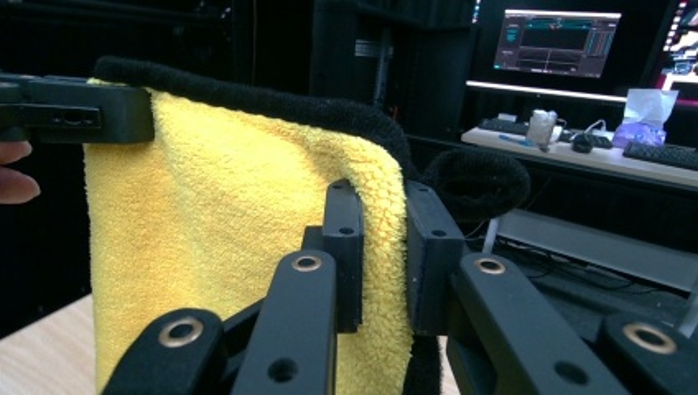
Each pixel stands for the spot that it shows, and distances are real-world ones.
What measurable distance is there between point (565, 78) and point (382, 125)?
151.9 cm

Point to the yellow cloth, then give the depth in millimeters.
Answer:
(223, 239), 132 millimeters

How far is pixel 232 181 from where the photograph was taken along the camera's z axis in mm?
126

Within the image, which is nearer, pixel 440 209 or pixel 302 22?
pixel 440 209

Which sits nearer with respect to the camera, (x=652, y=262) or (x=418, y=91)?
(x=652, y=262)

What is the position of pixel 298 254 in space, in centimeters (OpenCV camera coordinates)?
(-1.0, 1.2, 7.3)

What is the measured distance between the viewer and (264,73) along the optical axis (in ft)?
4.837

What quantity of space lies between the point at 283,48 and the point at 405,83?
664mm

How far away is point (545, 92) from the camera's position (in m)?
1.370

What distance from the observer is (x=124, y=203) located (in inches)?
6.24

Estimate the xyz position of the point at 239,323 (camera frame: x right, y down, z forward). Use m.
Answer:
(-0.019, 0.022, 0.063)

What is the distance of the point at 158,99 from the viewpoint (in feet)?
0.505

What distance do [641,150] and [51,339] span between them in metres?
1.456

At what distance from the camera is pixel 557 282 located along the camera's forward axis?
5.584 feet

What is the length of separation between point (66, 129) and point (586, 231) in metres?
1.682

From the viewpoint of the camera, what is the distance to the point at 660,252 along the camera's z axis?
1315 mm

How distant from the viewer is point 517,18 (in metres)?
1.333

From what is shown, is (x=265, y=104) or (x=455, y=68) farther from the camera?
(x=455, y=68)
